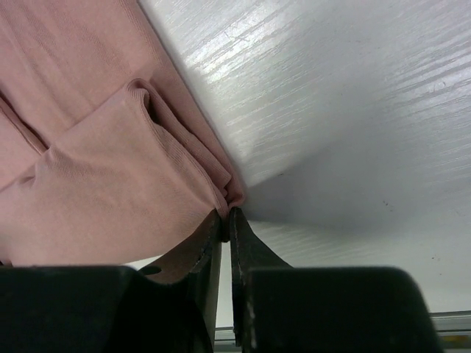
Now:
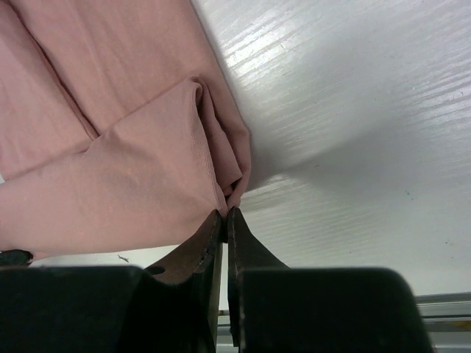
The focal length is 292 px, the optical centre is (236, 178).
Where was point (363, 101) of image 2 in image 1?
[327, 97]
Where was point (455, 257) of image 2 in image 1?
[443, 274]
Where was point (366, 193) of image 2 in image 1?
[339, 204]
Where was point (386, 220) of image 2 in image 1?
[363, 234]
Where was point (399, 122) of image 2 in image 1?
[371, 121]
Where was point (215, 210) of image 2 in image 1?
on the gripper
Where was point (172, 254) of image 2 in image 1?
on the gripper
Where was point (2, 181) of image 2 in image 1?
out of view
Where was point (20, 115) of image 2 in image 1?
out of view
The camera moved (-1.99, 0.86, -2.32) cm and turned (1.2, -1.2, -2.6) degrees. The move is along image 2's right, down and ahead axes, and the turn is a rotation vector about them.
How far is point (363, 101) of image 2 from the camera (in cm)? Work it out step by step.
In image 1: (327, 97)
Lens distortion: small
With the camera's turn undone = (327, 97) rotated by (-1.2, 1.2, 2.6) degrees = (337, 107)
Disparity in x = 337 − 363 = -26 px
Pixels from centre = 337 − 236 = 101 px
Depth = (focal length × move right − pixels from centre × move ahead) / disparity = (292 × (-1.99) − 101 × (-2.32)) / (-26) = (-581.08 − (-234.32)) / (-26) = -346.76 / (-26) = 13.3 cm
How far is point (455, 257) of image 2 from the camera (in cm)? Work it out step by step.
In image 1: (443, 274)
Lens distortion: small
With the camera's turn undone = (443, 274) rotated by (-1.2, 1.2, 2.6) degrees = (449, 292)
Disparity in y = 292 − 257 = 35 px
Pixels from centre = 292 − 178 = 114 px
Depth = (focal length × move down − pixels from centre × move ahead) / disparity = (292 × 0.86 − 114 × (-2.32)) / 35 = (251.12 − (-264.48)) / 35 = 515.6 / 35 = 14.7 cm
